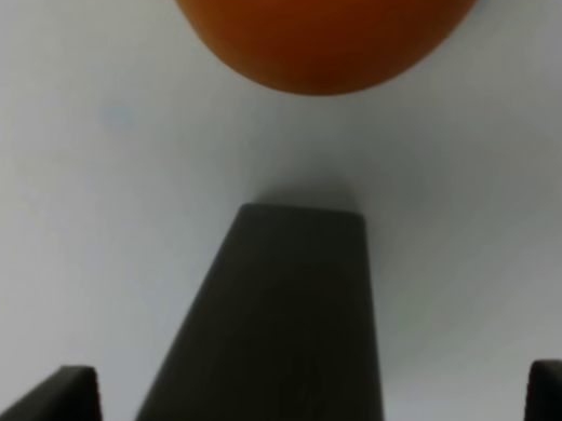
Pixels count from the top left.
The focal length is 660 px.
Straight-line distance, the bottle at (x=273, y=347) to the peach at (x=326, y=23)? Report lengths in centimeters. 6cm
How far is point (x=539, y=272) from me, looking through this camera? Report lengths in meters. 0.19m
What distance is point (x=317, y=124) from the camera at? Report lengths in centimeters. 18cm
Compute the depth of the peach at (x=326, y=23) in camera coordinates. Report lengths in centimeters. 12cm
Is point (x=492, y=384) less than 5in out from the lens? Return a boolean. false
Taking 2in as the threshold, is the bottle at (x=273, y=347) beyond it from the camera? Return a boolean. true
